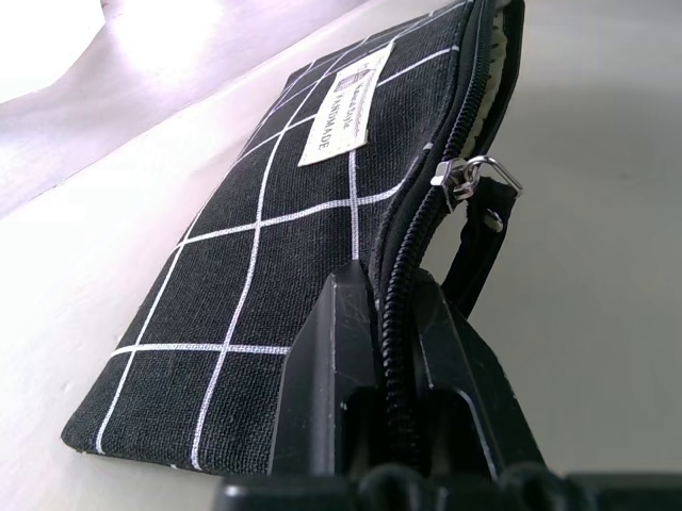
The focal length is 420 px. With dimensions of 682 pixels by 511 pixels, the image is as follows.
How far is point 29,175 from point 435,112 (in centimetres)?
19.2

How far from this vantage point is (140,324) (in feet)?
0.434

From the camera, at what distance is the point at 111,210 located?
0.177 m

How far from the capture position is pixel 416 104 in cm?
11.6

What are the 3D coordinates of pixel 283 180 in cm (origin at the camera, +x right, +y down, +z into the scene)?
(-1.8, -2.4, 13.3)

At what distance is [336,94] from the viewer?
0.501ft

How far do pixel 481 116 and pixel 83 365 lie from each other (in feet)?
0.448

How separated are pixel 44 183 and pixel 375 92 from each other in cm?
15.9

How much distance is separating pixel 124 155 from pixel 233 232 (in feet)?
0.338

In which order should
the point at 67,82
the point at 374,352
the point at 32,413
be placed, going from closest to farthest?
the point at 374,352
the point at 32,413
the point at 67,82

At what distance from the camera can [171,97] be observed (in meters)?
0.231

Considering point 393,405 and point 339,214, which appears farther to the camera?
point 339,214

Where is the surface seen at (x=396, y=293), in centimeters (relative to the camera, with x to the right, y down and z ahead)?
(1.0, 0.6, 7.3)

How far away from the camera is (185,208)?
0.175m

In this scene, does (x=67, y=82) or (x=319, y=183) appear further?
(x=67, y=82)

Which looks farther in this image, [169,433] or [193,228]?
[193,228]

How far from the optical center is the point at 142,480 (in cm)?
10.7

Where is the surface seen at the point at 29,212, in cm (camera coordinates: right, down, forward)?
(-13.5, -1.9, 18.0)

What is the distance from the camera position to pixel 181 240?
0.153 meters

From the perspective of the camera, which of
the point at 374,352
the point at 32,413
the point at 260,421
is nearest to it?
the point at 374,352

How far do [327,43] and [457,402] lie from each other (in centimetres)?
25.3

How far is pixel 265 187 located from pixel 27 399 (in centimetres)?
9.6

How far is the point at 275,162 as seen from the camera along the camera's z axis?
14.3 centimetres
